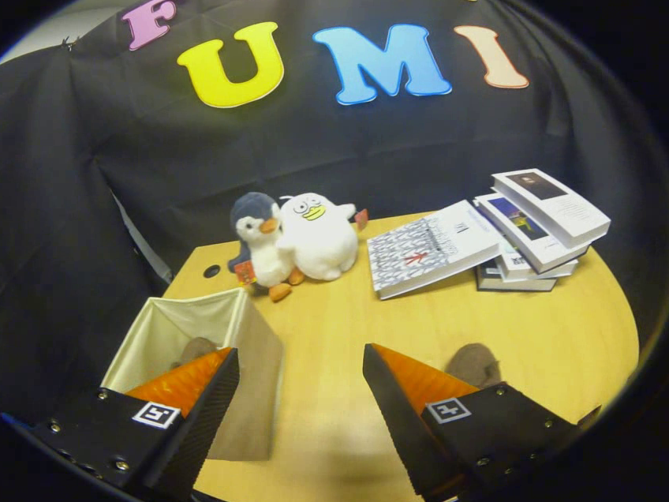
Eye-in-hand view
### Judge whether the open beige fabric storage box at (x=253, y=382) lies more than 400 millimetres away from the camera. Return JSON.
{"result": false}

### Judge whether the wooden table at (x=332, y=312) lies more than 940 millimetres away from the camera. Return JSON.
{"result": false}

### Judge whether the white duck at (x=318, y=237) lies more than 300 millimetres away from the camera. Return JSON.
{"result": true}

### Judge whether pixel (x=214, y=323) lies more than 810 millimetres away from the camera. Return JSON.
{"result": false}

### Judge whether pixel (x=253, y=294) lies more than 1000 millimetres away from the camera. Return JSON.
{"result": false}

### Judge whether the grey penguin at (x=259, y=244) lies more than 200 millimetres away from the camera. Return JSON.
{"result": true}

